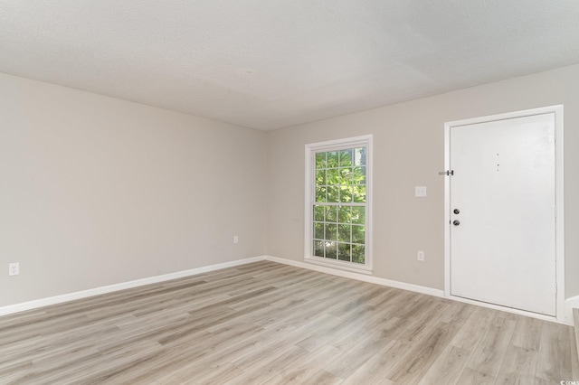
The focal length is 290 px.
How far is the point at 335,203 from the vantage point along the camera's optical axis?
15.5ft

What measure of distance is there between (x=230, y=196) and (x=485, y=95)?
3.91 m

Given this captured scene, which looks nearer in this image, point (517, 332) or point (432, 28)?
point (432, 28)

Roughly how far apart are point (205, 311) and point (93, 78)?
2796 mm

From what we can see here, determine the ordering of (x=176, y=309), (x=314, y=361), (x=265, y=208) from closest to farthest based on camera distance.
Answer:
(x=314, y=361), (x=176, y=309), (x=265, y=208)

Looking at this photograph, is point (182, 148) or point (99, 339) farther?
point (182, 148)

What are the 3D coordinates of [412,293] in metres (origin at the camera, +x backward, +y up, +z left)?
(-3.67, -1.29, -1.56)

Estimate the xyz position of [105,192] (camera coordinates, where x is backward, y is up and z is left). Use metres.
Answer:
(-3.68, 0.01, 2.36)

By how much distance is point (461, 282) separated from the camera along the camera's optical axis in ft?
11.2

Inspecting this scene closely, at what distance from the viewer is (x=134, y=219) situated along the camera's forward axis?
3.94 m

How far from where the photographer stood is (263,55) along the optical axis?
2.63 meters

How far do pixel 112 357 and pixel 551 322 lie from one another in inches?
155

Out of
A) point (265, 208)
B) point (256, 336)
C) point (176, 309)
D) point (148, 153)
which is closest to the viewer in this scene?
point (256, 336)

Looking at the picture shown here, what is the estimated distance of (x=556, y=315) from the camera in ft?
9.18

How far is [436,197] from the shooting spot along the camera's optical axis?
3.60 meters

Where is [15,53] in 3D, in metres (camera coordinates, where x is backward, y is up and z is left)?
(-2.59, 1.25, 2.47)

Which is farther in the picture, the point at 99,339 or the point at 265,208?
the point at 265,208

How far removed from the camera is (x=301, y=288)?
3.84 m

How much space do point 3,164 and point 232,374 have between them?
320 centimetres

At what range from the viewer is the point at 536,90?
116 inches

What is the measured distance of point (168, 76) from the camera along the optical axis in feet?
10.1

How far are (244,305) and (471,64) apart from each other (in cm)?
340

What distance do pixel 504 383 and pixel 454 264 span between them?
67.5 inches
